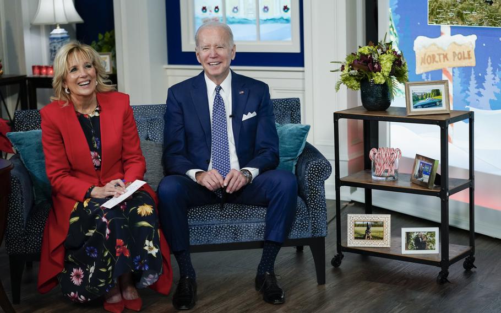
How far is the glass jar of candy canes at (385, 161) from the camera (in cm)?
340.6
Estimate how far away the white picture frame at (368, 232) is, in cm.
341.2
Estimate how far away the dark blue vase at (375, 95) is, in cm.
331.8
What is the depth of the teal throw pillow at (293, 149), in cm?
336.1
